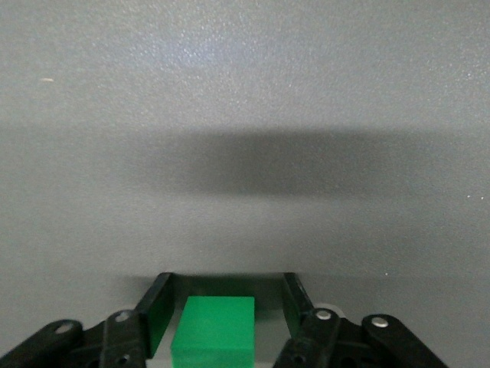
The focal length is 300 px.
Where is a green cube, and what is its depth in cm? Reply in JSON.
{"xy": [213, 331], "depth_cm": 12.6}
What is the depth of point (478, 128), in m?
0.12
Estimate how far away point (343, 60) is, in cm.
12.0
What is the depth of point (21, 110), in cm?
12.7
